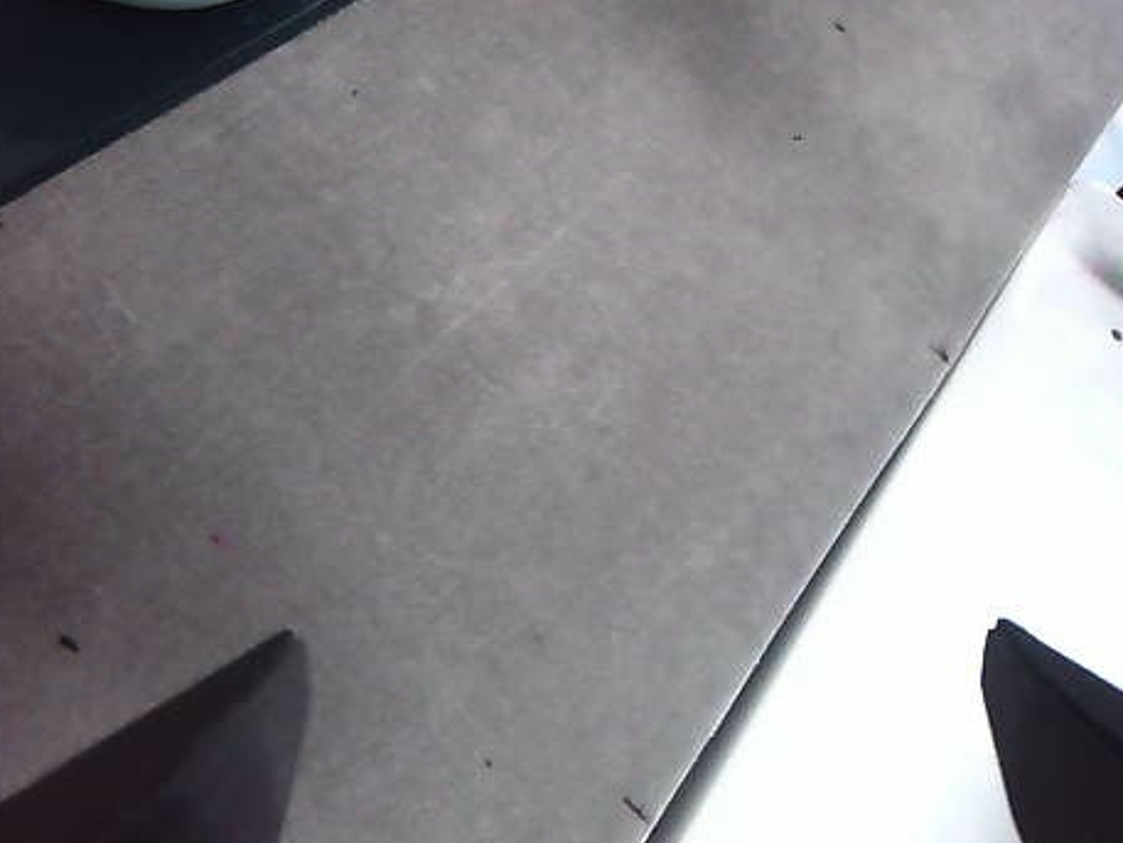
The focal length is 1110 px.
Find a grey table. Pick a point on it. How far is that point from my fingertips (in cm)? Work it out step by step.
Where the fingertips would meet: pixel (659, 657), depth ≈ 12.3 cm
Grey table: pixel (586, 342), depth ≈ 38.0 cm
Ahead = object depth − fingertip depth = 38.0 − 12.3 = 25.7 cm
Right of the fingertips ≈ -2.3 cm
Down from the fingertips ≈ -4.6 cm
Straight-line distance = √(ahead² + right² + down²) = √(25.7² + (-2.3)² + (-4.6)²) = 26.2 cm
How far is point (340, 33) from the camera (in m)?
0.390
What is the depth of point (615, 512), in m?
0.359
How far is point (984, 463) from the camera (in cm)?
43.3
